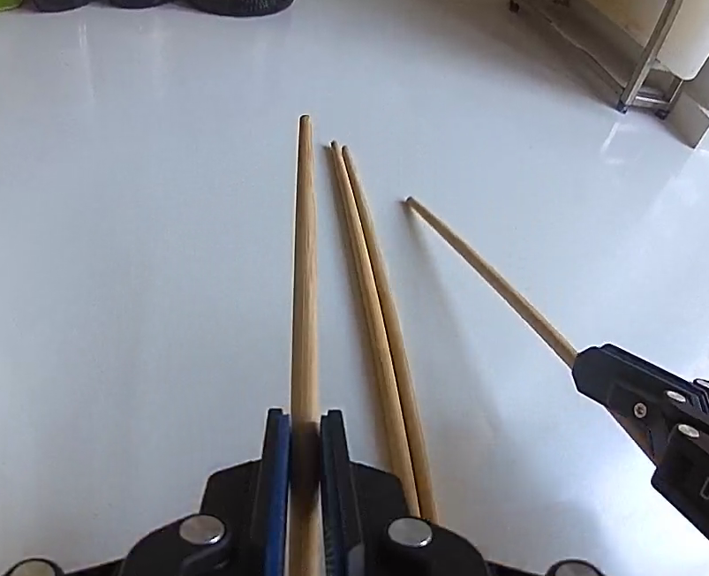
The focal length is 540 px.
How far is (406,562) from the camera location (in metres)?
0.07

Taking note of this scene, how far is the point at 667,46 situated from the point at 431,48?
22.4 centimetres

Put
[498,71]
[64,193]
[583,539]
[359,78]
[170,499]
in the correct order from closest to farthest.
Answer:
[170,499]
[583,539]
[64,193]
[359,78]
[498,71]

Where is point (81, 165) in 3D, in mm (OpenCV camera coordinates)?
(-148, -68, 264)

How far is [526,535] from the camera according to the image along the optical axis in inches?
7.60

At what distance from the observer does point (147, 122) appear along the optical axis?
0.976ft

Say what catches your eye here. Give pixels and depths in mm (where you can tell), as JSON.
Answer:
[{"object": "white counter", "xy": [126, 156], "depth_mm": 275}, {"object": "single chopstick", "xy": [305, 273]}]

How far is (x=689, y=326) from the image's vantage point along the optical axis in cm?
29.4

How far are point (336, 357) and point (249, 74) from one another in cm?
22.8

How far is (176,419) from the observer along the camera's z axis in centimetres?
19.2

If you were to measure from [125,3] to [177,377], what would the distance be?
35.8cm

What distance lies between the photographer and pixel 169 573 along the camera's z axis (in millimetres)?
66

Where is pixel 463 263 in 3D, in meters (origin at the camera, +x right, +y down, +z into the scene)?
(0.057, -0.013, 0.278)

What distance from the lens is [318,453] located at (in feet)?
0.38

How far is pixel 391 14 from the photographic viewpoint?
0.48 metres

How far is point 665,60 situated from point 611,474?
38.6cm

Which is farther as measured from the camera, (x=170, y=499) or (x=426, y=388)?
(x=426, y=388)

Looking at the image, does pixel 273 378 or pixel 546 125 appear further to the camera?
pixel 546 125
